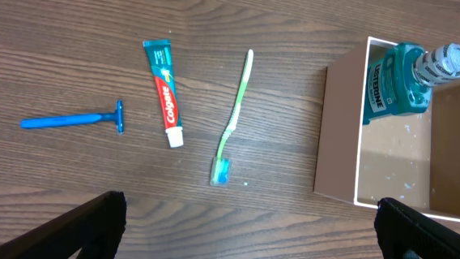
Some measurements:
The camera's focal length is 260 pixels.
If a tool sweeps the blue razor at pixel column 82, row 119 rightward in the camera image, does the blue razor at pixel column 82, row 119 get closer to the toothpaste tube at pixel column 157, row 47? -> yes
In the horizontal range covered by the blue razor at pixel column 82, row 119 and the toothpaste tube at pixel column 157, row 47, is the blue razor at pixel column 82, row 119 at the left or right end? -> left
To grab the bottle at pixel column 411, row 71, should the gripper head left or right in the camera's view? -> right
